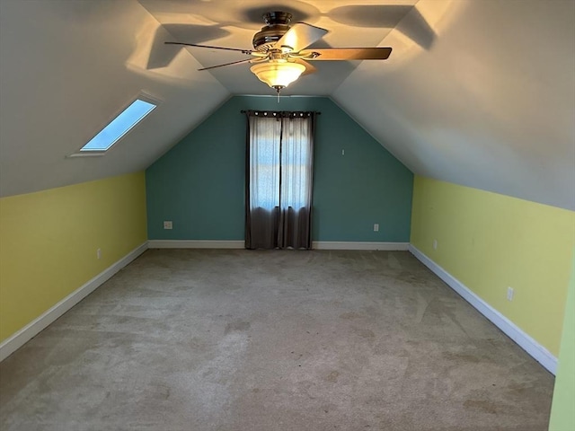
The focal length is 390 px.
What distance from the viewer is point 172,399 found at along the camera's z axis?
2.30 m

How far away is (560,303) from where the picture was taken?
2.60 m

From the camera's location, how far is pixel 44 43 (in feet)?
5.41

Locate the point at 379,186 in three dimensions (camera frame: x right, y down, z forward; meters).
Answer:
(1.33, -0.42, 5.59)

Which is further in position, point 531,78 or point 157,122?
point 157,122

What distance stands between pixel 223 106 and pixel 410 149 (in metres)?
2.58

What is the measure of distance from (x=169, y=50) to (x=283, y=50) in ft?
3.39

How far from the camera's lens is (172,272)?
459 cm

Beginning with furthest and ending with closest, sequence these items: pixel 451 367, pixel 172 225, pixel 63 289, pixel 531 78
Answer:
pixel 172 225, pixel 63 289, pixel 451 367, pixel 531 78

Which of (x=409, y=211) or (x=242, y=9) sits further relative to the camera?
(x=409, y=211)

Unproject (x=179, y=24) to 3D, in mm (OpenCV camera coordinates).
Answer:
(-641, -1131, 2297)

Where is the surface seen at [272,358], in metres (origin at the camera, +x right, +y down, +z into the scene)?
(-0.11, 1.02, 2.76)

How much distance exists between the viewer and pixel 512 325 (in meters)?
3.08

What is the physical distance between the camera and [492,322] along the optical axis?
10.9ft

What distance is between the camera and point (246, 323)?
10.8ft

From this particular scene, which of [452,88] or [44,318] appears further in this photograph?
[44,318]

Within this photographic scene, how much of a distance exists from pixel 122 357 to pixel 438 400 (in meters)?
2.11

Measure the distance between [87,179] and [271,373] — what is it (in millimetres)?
2578

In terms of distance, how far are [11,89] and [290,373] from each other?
2.21 m

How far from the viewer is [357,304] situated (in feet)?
12.2

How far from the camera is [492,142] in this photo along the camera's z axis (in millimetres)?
2549

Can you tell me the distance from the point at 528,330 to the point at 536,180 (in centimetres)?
115

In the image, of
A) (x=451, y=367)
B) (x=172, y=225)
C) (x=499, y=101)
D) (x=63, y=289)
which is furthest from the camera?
(x=172, y=225)
